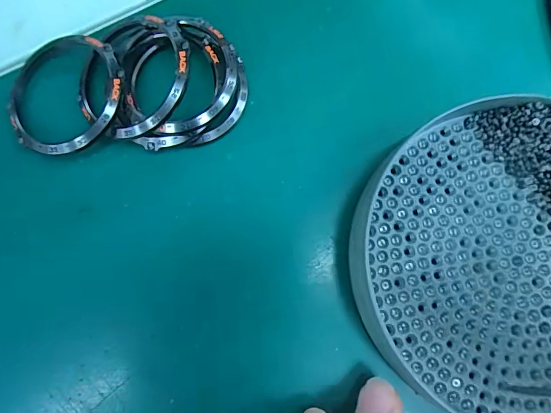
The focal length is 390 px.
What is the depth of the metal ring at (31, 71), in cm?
14.2
